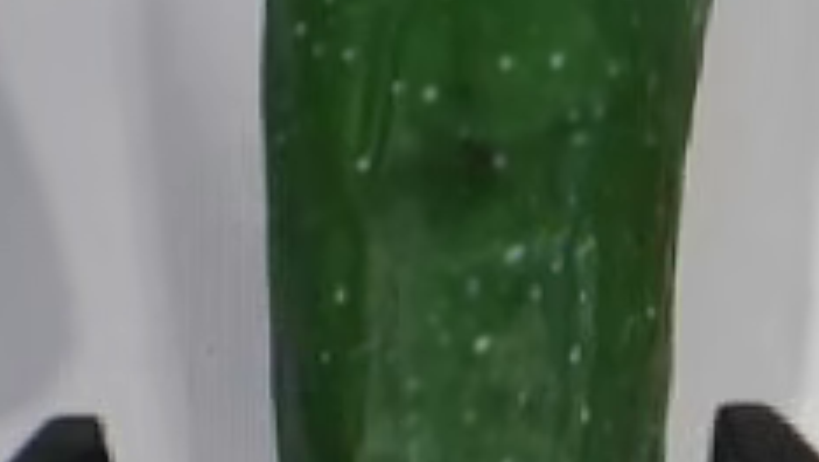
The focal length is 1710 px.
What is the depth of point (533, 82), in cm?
17.1
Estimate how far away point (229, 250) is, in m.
0.227
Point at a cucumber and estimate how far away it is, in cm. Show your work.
Location: (484, 267)
Endpoints: (272, 277), (670, 304)
Size in the image = sqrt((670 - 272)^2 + (304 - 277)^2) = 399 px
Physical size: about 4.3 cm
Distance from the camera = focal length * physical size / size in the image = 1710 * 4.3 / 399 = 18.4 cm
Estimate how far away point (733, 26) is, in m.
0.204
